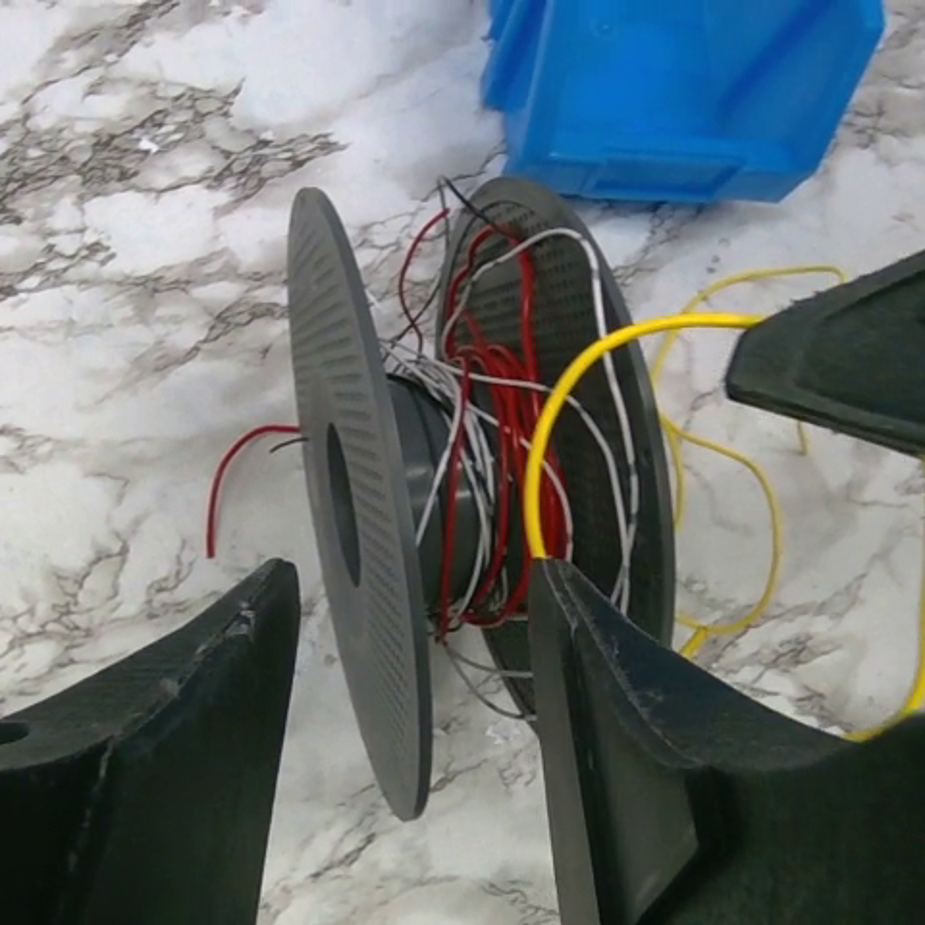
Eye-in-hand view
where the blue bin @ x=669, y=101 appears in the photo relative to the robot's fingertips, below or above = above
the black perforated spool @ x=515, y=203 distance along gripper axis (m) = 0.148
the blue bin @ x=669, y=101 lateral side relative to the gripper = right
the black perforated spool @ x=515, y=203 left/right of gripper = right
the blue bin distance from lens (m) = 0.457
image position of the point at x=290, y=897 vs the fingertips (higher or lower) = lower
